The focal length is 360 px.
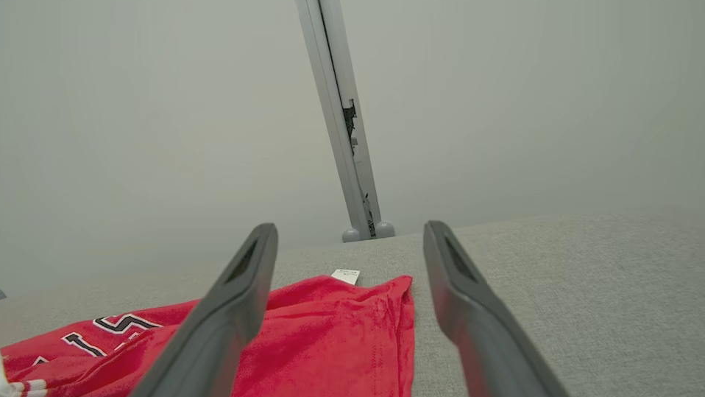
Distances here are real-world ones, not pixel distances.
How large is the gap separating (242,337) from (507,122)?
669 mm

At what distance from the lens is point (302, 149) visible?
0.70 metres

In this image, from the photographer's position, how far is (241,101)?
2.196 ft

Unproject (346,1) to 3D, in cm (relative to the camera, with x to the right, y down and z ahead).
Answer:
(-1.0, -32.6, 60.1)

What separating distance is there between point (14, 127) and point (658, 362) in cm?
104.5

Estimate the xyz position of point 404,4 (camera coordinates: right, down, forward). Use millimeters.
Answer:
(84, -317, 594)

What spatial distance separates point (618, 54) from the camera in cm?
58.8

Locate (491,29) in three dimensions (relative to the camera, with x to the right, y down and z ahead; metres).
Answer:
(0.228, -0.276, 0.595)

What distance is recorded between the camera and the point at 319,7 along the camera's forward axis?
61.1cm

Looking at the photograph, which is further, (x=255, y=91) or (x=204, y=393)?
(x=255, y=91)

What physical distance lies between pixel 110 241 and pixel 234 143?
398 mm

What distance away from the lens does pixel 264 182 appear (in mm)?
732

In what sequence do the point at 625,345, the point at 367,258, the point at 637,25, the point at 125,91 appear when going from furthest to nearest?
the point at 125,91 → the point at 637,25 → the point at 367,258 → the point at 625,345

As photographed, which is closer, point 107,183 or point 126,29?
point 126,29

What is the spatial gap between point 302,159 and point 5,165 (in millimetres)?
651

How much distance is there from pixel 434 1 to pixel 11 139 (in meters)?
0.88

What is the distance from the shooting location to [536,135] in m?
0.66

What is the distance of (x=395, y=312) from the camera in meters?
0.30

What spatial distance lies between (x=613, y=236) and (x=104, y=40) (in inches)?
32.64

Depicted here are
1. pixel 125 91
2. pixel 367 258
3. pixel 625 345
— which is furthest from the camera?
pixel 125 91

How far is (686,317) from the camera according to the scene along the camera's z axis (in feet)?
0.85

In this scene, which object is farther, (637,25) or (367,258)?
(637,25)

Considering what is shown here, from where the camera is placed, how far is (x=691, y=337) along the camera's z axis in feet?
0.80
